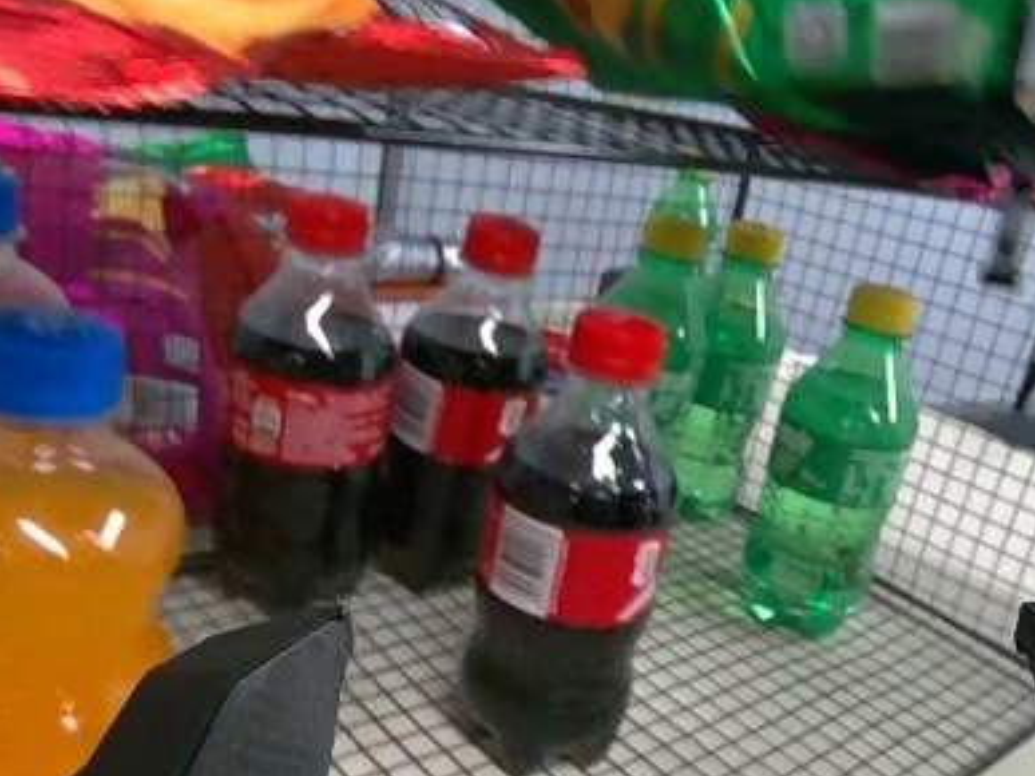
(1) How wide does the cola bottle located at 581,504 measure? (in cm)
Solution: about 5.8 centimeters
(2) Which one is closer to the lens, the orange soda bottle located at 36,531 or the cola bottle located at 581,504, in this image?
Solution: the orange soda bottle
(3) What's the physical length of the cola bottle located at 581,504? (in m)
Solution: about 0.156 meters
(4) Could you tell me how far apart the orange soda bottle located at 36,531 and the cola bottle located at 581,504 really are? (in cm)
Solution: about 15.6 centimeters
